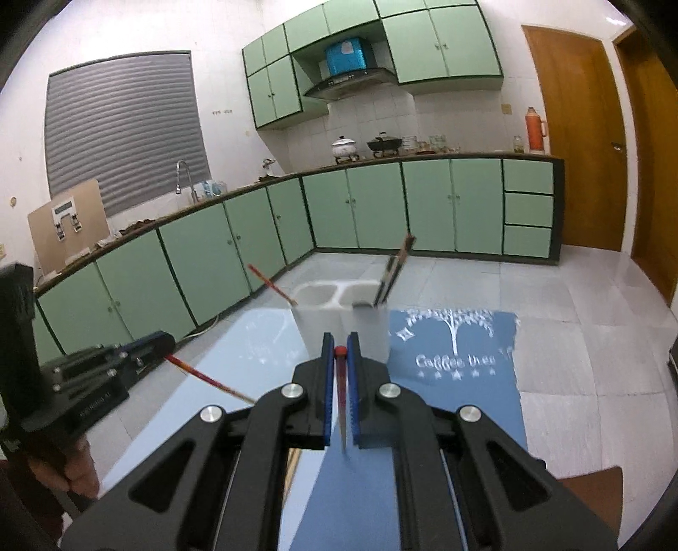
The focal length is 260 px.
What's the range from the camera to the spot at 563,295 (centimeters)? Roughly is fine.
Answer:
Somewhere near 113 cm.
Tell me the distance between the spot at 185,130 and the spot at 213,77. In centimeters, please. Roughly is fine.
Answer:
Best guess: 68 cm.
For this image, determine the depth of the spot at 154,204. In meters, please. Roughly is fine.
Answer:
Close to 1.59 m.
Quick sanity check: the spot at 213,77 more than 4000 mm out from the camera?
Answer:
No.
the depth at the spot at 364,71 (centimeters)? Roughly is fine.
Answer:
Roughly 154 cm from the viewpoint.
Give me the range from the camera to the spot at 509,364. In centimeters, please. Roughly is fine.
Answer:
That's 34 cm.
